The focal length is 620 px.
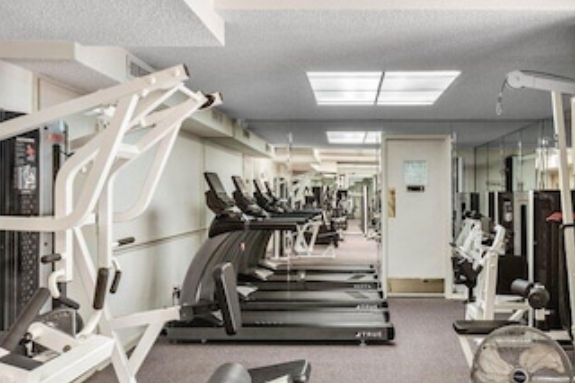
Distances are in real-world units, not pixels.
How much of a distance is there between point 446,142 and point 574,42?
4076 millimetres

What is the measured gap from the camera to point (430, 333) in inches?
220

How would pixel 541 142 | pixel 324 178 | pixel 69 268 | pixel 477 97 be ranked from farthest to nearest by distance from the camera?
pixel 324 178 → pixel 541 142 → pixel 477 97 → pixel 69 268

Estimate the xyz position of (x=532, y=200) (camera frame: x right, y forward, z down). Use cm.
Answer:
(212, 517, 8)

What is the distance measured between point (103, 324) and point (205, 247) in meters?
1.96

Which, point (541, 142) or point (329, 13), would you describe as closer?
point (329, 13)

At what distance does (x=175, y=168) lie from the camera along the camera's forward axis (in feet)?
21.5

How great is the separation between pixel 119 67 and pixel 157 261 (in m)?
2.54

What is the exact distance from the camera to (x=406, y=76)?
491cm

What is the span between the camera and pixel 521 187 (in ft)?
27.0

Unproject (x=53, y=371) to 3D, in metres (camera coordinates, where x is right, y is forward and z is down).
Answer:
(-0.63, 1.72, 0.49)

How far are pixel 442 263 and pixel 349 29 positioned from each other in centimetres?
487

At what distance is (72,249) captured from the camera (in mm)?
2805

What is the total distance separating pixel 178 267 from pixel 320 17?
4.23 m

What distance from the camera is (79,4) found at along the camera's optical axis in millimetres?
2870

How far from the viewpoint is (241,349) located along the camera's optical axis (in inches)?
206

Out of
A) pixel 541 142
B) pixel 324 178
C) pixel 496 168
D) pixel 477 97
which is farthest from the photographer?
pixel 324 178

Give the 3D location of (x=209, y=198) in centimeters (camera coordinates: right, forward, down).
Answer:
(-82, 675, 8)

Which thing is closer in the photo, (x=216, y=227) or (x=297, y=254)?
(x=216, y=227)

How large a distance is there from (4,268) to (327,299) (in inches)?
162

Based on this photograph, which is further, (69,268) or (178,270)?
(178,270)

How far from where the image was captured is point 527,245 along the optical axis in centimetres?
597

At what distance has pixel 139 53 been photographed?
4.14 meters
